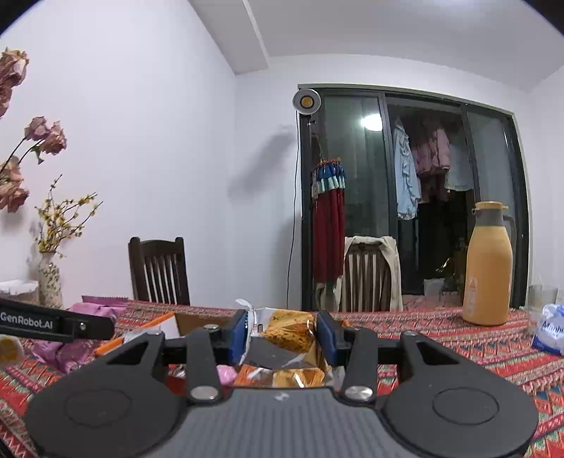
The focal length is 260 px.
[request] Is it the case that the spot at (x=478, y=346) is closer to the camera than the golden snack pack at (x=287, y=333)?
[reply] no
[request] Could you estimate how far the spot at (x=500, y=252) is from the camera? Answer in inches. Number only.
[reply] 18.5
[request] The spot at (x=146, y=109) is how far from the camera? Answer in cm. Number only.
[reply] 95.5
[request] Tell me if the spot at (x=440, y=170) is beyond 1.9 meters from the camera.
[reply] yes
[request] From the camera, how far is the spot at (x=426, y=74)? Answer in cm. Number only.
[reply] 181.9
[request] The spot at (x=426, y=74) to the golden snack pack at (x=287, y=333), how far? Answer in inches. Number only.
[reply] 111.6
